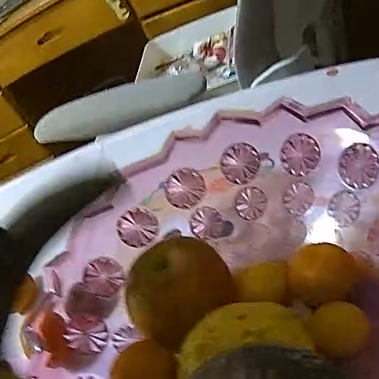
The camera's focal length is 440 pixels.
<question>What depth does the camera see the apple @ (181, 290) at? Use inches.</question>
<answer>About 9.3 inches.</answer>
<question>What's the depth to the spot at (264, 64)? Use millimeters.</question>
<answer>About 574 millimeters.</answer>
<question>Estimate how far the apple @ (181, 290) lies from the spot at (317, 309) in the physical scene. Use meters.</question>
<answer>About 0.075 meters.</answer>
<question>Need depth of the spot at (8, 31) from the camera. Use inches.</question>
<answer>About 46.1 inches.</answer>
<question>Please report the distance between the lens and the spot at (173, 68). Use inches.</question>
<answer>About 33.8 inches.</answer>
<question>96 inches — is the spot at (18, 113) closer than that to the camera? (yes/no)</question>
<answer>Yes.</answer>
